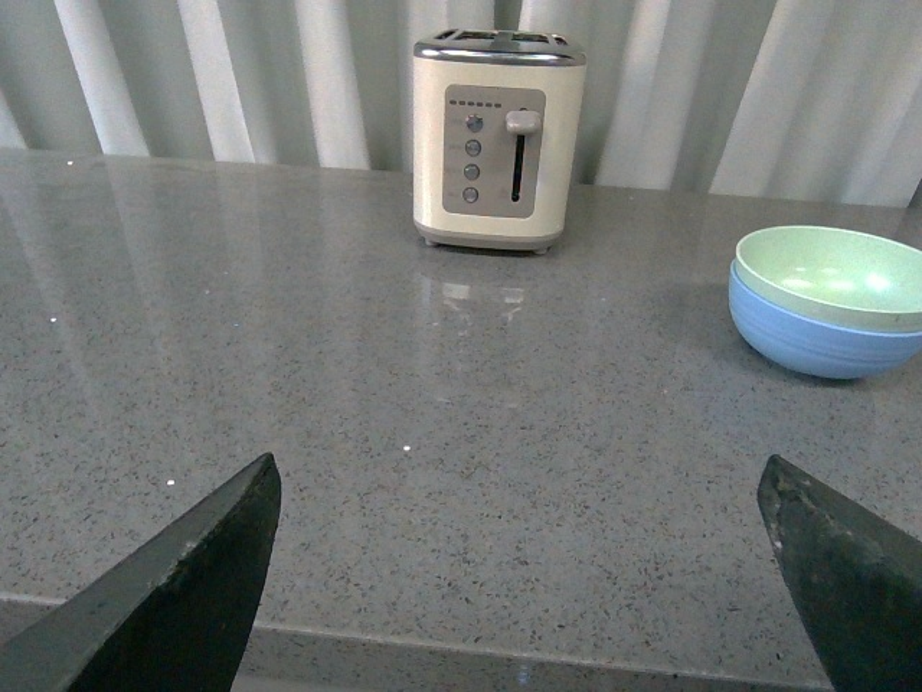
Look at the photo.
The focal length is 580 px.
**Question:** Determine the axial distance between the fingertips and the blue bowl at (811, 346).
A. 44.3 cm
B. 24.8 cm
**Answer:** B.

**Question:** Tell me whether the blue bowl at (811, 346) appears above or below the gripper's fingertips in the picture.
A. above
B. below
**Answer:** A.

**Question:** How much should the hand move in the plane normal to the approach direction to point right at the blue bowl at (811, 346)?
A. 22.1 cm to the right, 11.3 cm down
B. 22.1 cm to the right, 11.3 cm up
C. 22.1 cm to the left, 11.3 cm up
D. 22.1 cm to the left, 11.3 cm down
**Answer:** A.

